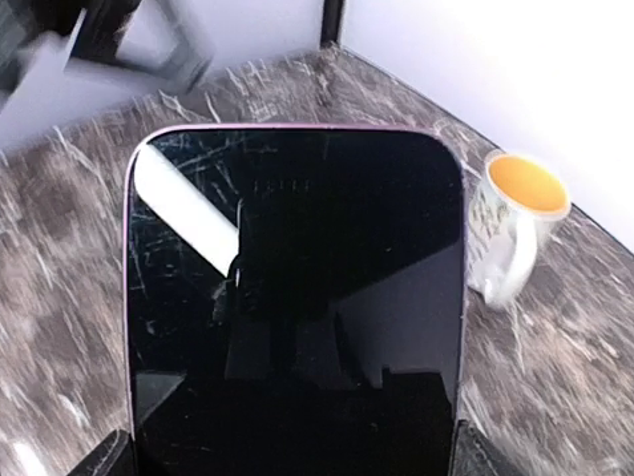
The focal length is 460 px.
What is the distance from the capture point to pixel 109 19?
0.161 metres

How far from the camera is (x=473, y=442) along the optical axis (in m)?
0.086

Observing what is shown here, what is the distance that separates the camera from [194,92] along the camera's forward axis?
61.1 cm

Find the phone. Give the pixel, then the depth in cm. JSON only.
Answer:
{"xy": [295, 333], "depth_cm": 8.8}

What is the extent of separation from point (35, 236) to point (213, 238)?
418 mm

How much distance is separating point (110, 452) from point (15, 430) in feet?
0.988

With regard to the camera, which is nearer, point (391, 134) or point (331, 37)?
point (391, 134)

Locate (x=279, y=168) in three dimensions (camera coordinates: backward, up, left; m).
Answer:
(-0.091, 0.014, 0.008)

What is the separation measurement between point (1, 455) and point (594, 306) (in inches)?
23.47

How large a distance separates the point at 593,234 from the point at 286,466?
1.910 ft

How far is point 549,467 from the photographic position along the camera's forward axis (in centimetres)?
32.6

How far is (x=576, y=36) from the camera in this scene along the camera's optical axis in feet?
1.622

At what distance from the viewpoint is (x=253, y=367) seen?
0.287ft

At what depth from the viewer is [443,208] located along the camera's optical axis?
0.303 feet

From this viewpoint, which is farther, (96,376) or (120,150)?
(120,150)

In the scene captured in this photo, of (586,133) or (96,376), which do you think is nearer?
(96,376)

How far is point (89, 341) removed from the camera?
13.70 inches

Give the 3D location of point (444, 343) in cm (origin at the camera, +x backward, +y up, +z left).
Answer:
(-9.0, -2.2, -2.6)
